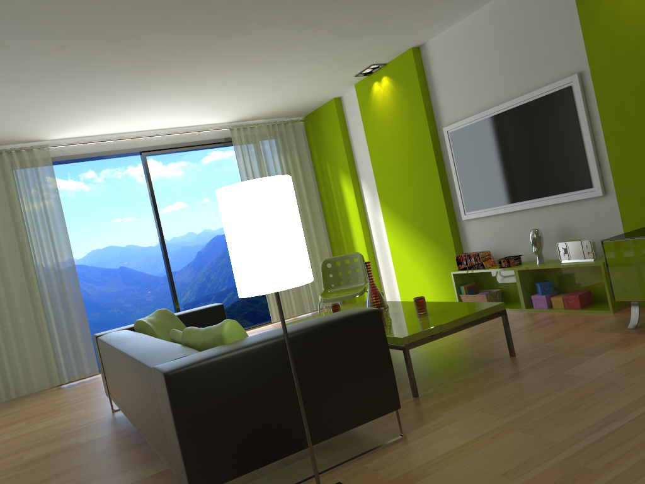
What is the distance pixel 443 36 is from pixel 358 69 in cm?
100

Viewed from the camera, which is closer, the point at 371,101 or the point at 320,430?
the point at 320,430

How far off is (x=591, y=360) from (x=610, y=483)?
138 cm

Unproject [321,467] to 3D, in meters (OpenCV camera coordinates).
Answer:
(0.00, 1.00, 2.47)

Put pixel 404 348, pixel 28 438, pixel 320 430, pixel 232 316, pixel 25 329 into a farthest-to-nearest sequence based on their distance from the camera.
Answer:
pixel 232 316
pixel 25 329
pixel 28 438
pixel 404 348
pixel 320 430

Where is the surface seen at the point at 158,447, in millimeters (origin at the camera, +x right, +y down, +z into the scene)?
(-764, 955, 2602)

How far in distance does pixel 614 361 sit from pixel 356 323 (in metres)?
1.54

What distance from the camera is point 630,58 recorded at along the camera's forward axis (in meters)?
3.75

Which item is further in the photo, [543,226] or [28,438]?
[543,226]

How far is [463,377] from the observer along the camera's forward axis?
3.30 meters

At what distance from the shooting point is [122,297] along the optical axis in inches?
486

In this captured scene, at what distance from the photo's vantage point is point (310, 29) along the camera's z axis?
14.7 feet

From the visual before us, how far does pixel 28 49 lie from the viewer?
12.3ft

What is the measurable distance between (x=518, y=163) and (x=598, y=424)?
9.63 feet

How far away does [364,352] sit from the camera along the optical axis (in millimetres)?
2502

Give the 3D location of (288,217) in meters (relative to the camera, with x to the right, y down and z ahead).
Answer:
(-0.12, -0.09, 1.97)

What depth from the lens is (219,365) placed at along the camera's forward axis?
2.19 m

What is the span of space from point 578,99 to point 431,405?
268 centimetres

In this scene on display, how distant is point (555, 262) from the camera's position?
4.53 metres

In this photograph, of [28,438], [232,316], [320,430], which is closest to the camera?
[320,430]

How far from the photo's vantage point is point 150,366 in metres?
2.40

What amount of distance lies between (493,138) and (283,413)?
357 cm

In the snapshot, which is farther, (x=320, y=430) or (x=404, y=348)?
(x=404, y=348)
